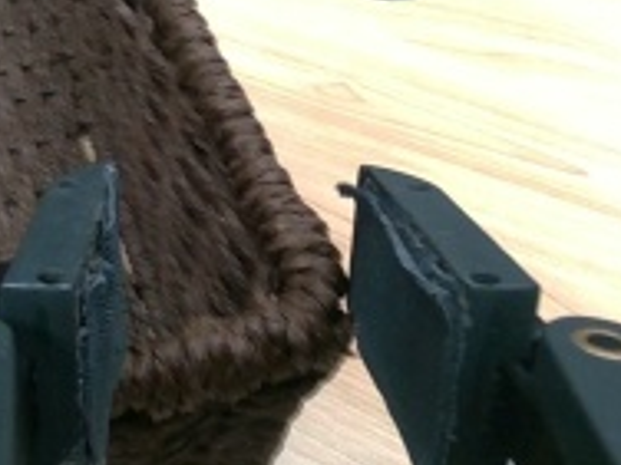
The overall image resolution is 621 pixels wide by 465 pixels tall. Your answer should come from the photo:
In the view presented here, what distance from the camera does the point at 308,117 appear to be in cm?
30.5

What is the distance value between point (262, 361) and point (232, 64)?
233 millimetres

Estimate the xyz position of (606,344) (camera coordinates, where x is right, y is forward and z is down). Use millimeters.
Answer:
(27, 75, 10)

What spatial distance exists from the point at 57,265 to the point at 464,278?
0.138 feet

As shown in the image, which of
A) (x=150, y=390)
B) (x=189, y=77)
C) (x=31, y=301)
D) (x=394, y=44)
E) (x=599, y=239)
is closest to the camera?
(x=31, y=301)

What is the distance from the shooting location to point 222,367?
0.324 ft

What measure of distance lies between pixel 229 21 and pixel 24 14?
9.6cm

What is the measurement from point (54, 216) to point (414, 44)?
0.283 m

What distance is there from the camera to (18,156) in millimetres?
261

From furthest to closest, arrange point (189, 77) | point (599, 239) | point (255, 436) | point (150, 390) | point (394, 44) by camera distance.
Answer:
point (394, 44) > point (599, 239) > point (189, 77) > point (255, 436) > point (150, 390)

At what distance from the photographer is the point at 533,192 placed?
0.975ft

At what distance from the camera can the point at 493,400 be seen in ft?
0.262

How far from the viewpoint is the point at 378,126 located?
30.8 cm

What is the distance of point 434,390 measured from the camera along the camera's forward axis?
82mm

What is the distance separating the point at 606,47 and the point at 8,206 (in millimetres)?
281

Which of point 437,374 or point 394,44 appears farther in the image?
point 394,44

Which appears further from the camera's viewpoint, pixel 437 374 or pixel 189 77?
pixel 189 77

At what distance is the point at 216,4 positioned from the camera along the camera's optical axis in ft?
1.123

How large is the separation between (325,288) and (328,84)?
8.50 inches

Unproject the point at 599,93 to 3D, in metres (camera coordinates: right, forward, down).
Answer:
(0.124, 0.339, -0.062)

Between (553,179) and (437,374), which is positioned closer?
(437,374)

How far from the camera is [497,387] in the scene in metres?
0.080

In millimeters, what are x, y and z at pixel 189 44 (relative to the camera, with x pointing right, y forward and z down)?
(-31, 181, -49)
